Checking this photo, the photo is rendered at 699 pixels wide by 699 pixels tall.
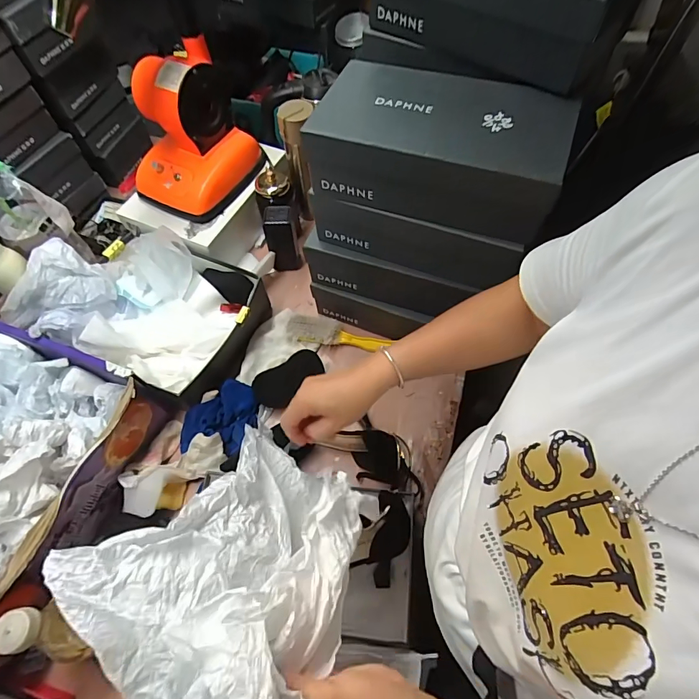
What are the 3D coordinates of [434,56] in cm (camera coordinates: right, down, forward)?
(10.8, -37.4, 52.6)

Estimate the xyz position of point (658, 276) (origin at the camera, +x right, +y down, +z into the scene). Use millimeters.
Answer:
(171, -40, 229)

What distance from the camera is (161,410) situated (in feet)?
2.329

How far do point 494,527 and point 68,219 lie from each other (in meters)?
0.846

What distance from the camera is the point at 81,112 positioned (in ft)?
2.767

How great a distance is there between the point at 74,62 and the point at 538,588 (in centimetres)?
108.4

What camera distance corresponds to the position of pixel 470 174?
44.9 cm

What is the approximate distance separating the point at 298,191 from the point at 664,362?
0.790 m

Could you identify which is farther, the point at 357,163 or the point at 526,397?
the point at 357,163

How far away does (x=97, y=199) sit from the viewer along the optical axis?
2.998 ft

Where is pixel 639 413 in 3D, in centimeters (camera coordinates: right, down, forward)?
(15.4, 3.4, 22.0)

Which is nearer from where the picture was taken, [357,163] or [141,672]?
[141,672]

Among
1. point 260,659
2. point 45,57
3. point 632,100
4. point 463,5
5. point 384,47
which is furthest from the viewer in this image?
point 45,57

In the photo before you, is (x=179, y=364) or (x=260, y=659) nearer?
(x=260, y=659)

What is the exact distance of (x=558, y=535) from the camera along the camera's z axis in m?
0.255

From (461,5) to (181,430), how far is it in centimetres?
71.4

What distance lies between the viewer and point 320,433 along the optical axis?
470 millimetres

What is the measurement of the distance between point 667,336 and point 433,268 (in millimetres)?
392

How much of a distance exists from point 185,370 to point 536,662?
60.0cm

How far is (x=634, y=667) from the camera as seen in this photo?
20.2 cm

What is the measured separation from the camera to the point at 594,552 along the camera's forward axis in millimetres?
235

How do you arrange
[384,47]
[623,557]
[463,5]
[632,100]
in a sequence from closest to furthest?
1. [623,557]
2. [463,5]
3. [384,47]
4. [632,100]

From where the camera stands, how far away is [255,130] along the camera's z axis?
1.002 metres
